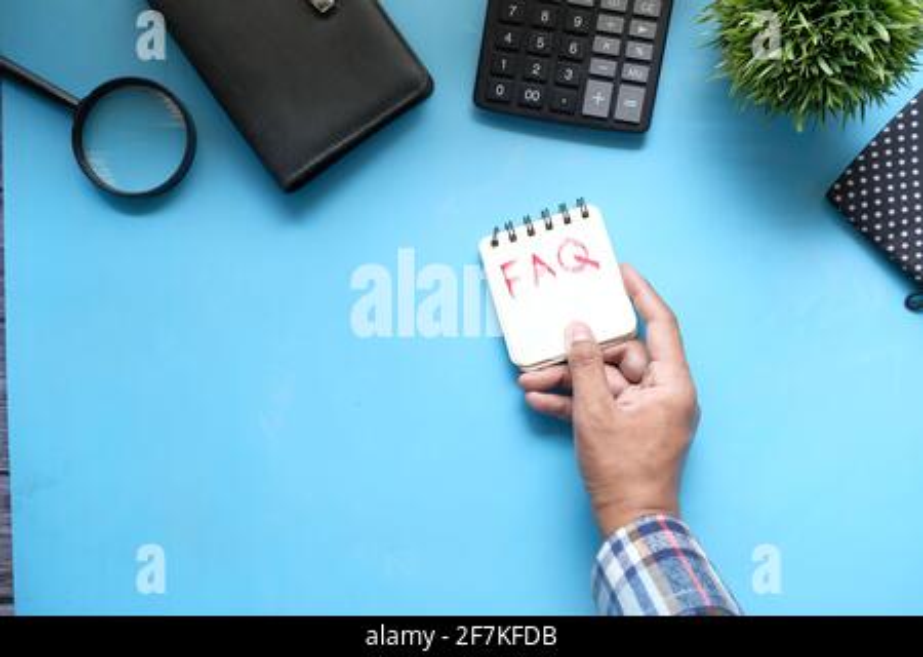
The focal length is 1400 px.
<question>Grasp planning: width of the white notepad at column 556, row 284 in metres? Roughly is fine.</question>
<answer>Approximately 0.09 m.</answer>
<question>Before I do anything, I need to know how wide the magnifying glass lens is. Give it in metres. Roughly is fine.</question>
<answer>I'd say 0.07 m.</answer>
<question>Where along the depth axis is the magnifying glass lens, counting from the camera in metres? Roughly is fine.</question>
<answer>Roughly 0.93 m.</answer>
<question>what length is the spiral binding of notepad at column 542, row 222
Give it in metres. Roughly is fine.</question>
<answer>around 0.07 m</answer>
